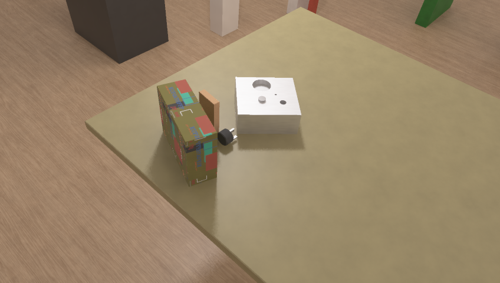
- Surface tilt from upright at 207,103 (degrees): 1
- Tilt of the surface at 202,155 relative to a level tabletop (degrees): 90
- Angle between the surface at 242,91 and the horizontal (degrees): 0
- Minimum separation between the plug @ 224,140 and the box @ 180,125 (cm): 5
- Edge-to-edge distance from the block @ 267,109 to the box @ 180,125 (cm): 11
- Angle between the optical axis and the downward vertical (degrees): 44
